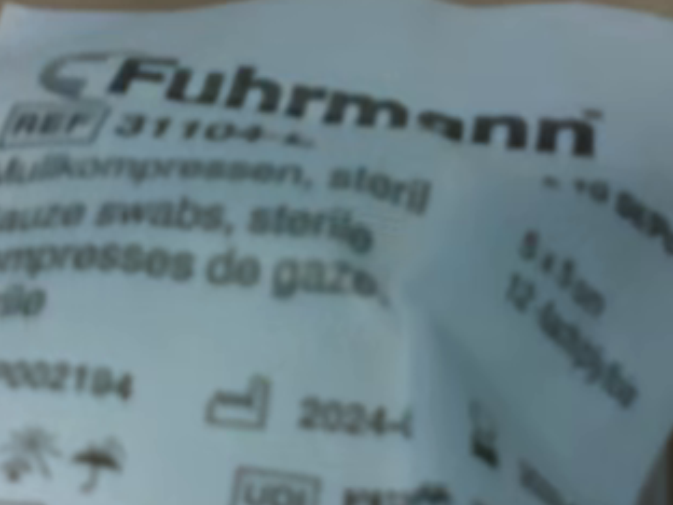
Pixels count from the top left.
Prompt: depth from camera for the spot at pixel (x=141, y=478)
Use a full sentence.
Response: The picture puts the spot at pixel (x=141, y=478) at a depth of 2.9 inches.

Prompt: Estimate the real-world distance between the white packet at (x=281, y=445) and the spot at pixel (x=104, y=460). Use a full sentence.
Response: As the crow flies, the white packet at (x=281, y=445) to the spot at pixel (x=104, y=460) is 0.4 inches.

Prompt: Are the camera and the white packet at (x=281, y=445) less than 1 inch apart?
Response: No.

Prompt: Please tell me the depth of the spot at pixel (x=542, y=184) as seen from the camera. Tell me briefly.
Response: The spot at pixel (x=542, y=184) sits 3.5 inches from the camera.

Prompt: What depth does the camera see the spot at pixel (x=277, y=389) at? Tell me briefly.
Response: The depth of the spot at pixel (x=277, y=389) is 3.0 inches.

Prompt: In this picture, how far from the camera is the spot at pixel (x=512, y=145)? Use a full sentence.
Response: The spot at pixel (x=512, y=145) has a depth from the camera of 3.5 inches.

Prompt: Where along the depth axis is the spot at pixel (x=246, y=396), counting from the camera? Use a full sentence.
Response: The scene depth at the spot at pixel (x=246, y=396) is 3.0 inches.

Prompt: If you stretched a string from the spot at pixel (x=246, y=396) straight to the spot at pixel (x=512, y=145), how long would it be? Use a full sentence.
Response: The actual distance between the spot at pixel (x=246, y=396) and the spot at pixel (x=512, y=145) is close to 1.1 inches.

